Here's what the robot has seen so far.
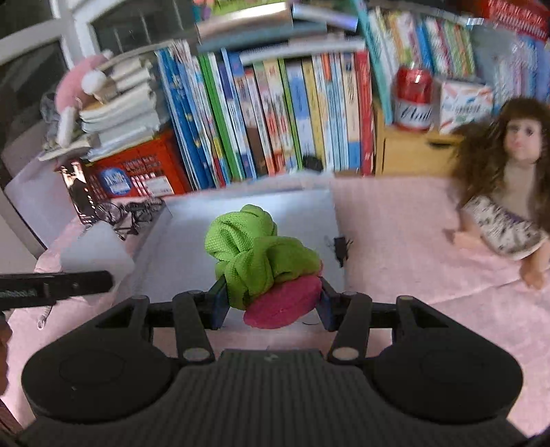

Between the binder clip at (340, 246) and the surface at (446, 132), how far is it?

0.301 m

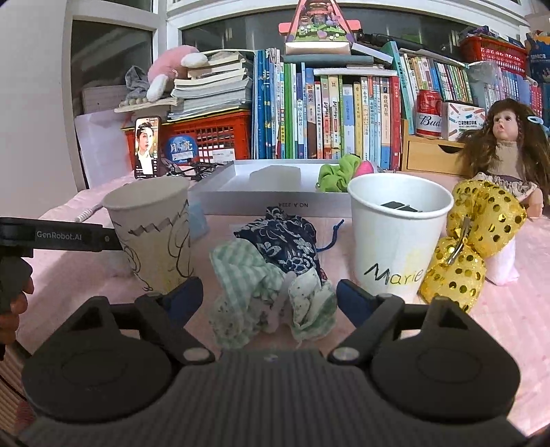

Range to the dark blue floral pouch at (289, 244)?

0.204 m from the camera.

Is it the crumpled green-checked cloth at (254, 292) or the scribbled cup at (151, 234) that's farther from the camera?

My answer is the scribbled cup.

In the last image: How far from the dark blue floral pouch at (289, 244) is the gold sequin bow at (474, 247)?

Around 0.149 m, point to point.

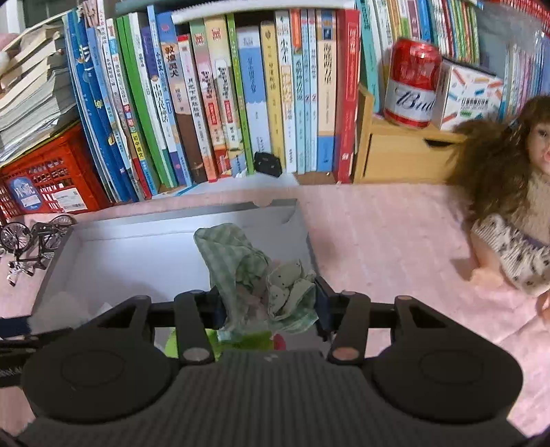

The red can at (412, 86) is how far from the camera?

It's about 0.236 m away.

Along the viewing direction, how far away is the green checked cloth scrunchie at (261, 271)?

Somewhere near 0.128 m.

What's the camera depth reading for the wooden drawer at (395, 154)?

Roughly 0.309 m.

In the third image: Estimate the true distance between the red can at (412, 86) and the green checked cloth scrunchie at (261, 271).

Around 0.269 m.

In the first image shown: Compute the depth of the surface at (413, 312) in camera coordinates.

It's 0.077 m away.

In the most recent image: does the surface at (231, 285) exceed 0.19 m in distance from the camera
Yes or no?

no

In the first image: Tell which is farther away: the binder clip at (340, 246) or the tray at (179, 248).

The tray.

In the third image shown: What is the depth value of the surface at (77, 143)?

The depth is 0.260 m.

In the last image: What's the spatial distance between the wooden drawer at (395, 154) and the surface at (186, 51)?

My estimate is 0.293 m.

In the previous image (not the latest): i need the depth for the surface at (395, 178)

The surface at (395, 178) sits about 0.184 m away.

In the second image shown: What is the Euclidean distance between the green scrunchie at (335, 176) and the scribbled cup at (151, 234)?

Approximately 0.254 m.

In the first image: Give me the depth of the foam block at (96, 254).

That's 0.182 m.

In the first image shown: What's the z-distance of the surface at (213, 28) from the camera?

Estimated at 0.340 m.

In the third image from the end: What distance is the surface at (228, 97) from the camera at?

About 0.410 m from the camera.

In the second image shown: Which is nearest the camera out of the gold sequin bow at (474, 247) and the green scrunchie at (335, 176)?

The closer one is the gold sequin bow.

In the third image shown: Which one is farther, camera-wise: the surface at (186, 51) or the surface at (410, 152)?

The farther one is the surface at (410, 152).

